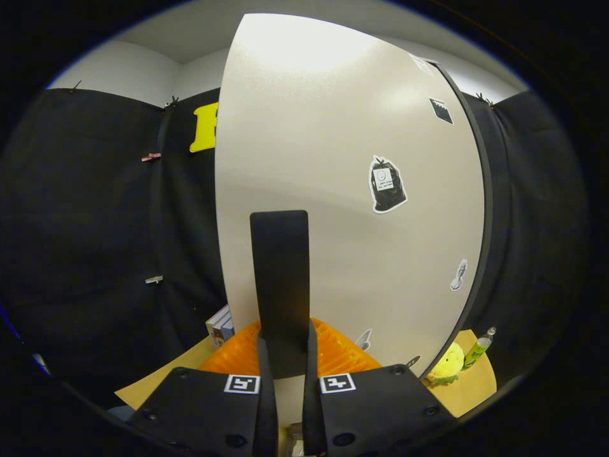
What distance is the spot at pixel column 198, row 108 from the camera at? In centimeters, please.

73.7cm

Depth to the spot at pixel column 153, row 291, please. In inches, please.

30.4in

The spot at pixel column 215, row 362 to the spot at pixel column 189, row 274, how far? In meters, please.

0.915m

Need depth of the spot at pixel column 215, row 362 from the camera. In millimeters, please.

75mm

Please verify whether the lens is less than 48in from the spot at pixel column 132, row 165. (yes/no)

yes

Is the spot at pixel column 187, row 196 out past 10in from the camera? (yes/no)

yes

